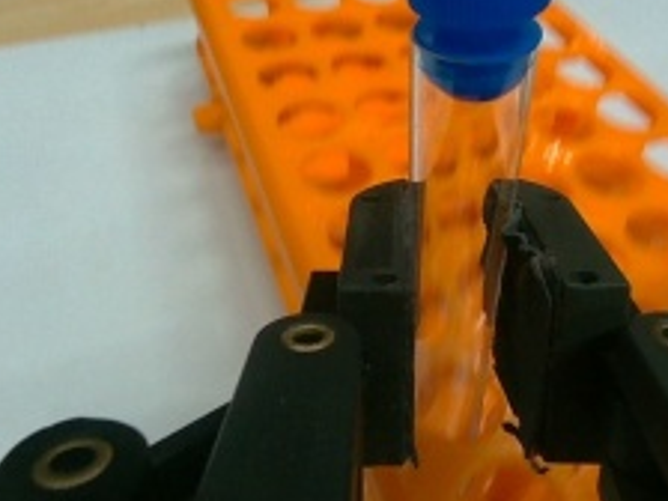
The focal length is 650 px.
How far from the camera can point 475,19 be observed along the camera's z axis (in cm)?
6.0

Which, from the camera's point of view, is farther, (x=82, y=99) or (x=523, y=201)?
(x=82, y=99)

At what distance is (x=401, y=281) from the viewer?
0.077 metres

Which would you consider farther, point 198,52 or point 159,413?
point 198,52

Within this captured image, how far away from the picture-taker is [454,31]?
6.1 centimetres

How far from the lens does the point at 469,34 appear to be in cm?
6.1

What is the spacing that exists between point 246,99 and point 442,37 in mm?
129

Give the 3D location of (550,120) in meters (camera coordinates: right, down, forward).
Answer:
(0.063, -0.038, 0.182)

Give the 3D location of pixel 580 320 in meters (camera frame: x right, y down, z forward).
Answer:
(0.028, 0.008, 0.072)

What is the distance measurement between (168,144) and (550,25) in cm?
14.5

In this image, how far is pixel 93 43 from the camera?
0.963ft

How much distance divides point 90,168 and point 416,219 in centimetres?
18.8

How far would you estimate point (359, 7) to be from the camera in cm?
22.1

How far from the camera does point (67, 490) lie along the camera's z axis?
58 mm

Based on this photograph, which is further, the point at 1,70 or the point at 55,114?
the point at 1,70

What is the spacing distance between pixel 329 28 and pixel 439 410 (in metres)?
0.158

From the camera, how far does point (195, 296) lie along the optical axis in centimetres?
20.0

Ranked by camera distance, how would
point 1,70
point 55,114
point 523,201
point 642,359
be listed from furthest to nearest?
1. point 1,70
2. point 55,114
3. point 523,201
4. point 642,359

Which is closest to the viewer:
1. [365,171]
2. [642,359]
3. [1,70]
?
[642,359]

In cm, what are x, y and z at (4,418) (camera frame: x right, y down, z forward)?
(-8.3, 4.2, 17.4)

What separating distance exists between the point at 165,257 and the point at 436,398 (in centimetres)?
13.7

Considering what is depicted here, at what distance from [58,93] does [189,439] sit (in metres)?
0.234

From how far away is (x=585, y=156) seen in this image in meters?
0.169
